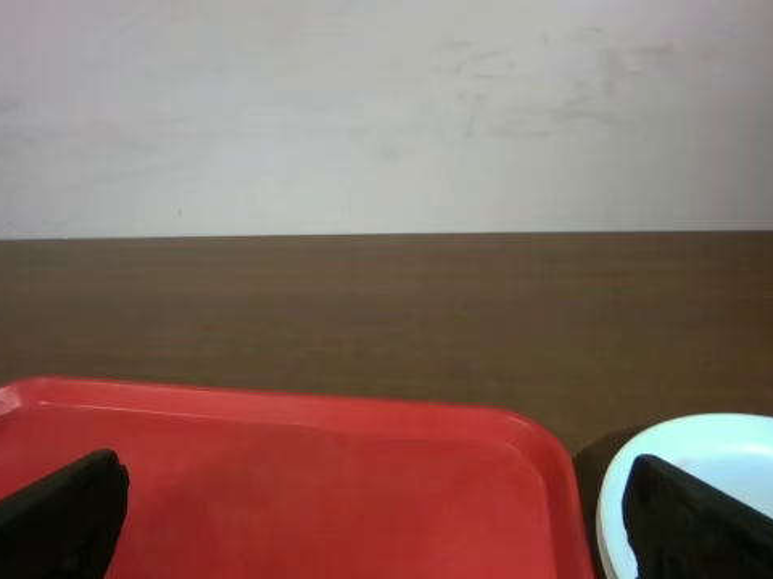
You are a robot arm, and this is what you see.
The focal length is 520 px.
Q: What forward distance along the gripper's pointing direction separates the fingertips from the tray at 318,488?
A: 15.6 centimetres
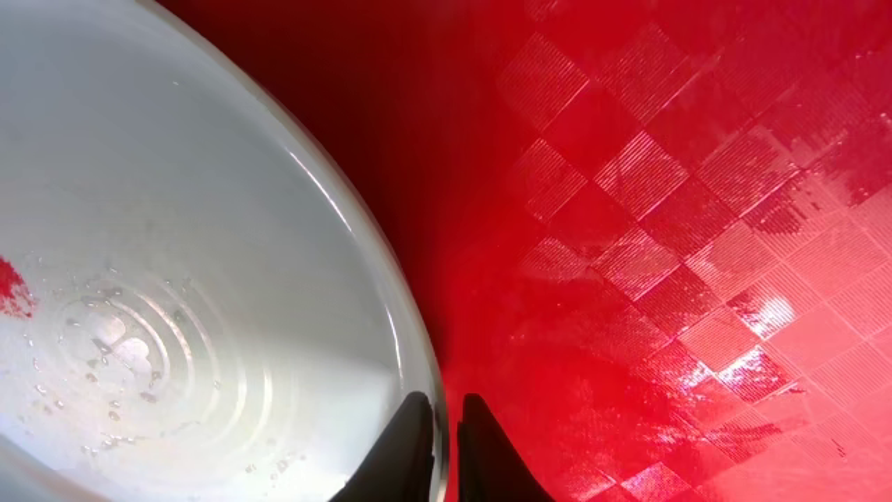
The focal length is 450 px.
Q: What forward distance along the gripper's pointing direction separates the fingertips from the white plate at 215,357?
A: 2.3 centimetres
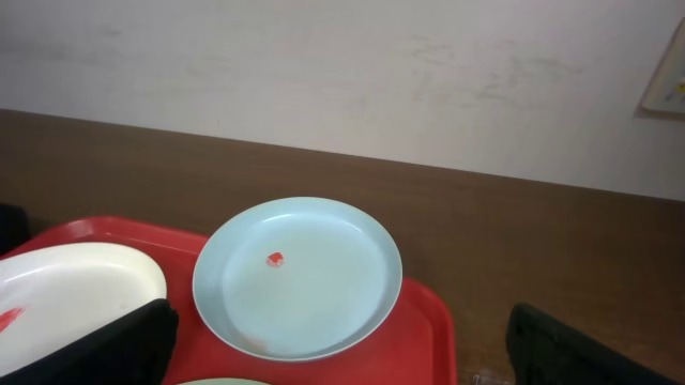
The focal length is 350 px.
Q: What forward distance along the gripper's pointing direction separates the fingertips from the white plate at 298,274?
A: 20.0 centimetres
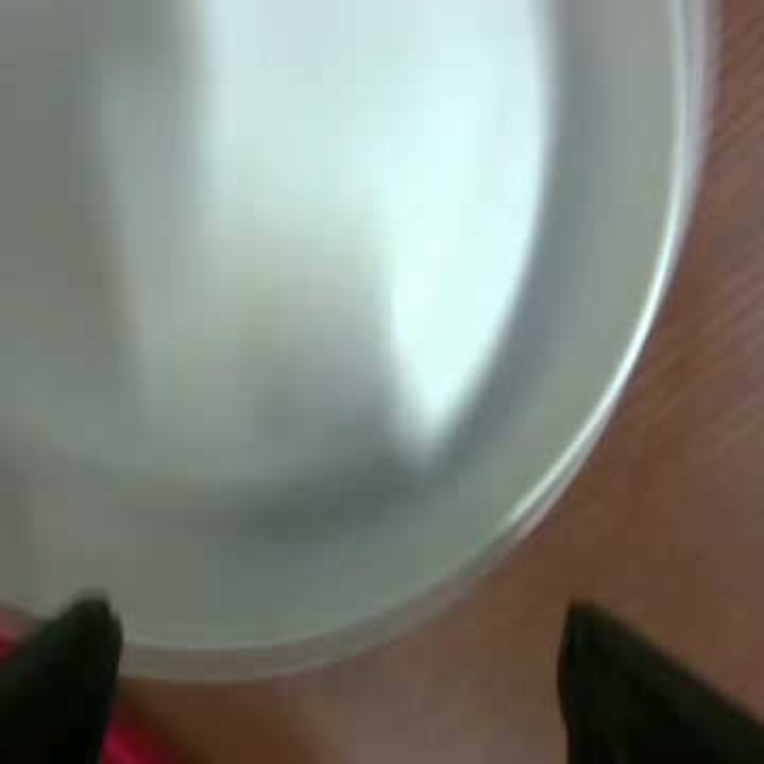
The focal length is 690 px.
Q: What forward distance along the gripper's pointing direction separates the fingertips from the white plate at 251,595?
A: 5.0 centimetres
